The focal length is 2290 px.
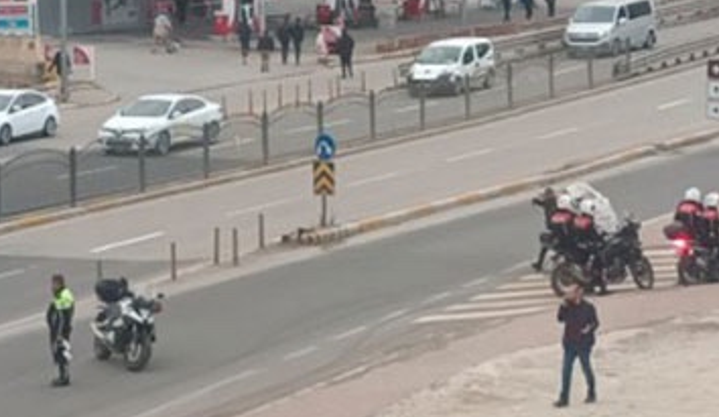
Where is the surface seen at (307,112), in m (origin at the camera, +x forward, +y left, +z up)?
(55.79, 1.26, 2.33)

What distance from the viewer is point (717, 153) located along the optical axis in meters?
50.6

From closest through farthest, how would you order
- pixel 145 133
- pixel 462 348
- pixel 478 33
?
1. pixel 462 348
2. pixel 145 133
3. pixel 478 33

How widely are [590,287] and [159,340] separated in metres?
6.59

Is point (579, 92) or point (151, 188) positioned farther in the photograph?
point (579, 92)

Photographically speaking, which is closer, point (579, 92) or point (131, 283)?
point (131, 283)

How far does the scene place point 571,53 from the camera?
68712 millimetres

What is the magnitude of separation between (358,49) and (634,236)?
40399 mm

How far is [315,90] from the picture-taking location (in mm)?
64987

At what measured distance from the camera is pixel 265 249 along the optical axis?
39.2 metres

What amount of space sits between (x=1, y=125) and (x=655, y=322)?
2726 centimetres

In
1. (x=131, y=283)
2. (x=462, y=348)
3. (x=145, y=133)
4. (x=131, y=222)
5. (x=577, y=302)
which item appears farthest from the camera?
(x=145, y=133)

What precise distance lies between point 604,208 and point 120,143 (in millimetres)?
17439

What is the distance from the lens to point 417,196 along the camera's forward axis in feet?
148

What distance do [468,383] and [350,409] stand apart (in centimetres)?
190

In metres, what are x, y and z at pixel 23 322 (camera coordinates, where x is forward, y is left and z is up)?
(32.58, 4.76, -1.61)

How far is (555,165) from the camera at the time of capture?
48718 millimetres

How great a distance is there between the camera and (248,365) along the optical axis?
96.8 ft

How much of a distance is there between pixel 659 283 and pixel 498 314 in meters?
3.21

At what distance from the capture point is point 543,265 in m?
36.3

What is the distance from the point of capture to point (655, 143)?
5186cm

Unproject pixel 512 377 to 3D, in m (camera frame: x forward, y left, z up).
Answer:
(27.14, -1.82, -2.00)
